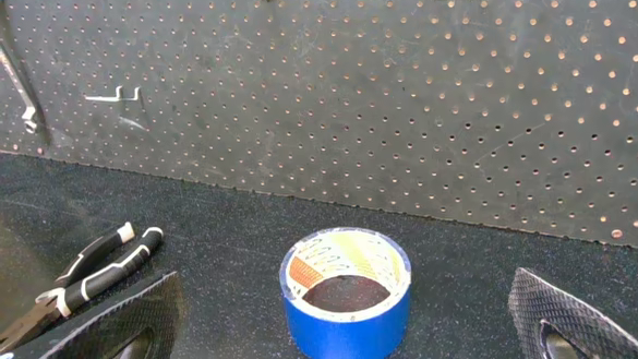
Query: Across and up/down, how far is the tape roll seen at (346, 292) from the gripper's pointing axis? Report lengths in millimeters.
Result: Left: 4 millimeters and down: 162 millimeters.
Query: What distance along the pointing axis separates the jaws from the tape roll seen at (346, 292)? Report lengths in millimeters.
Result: Roughly 140 millimeters.
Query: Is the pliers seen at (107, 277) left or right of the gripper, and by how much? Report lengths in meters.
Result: Left: 0.210 meters.
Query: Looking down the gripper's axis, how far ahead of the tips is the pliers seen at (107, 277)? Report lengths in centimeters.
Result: Roughly 14.7 centimeters.
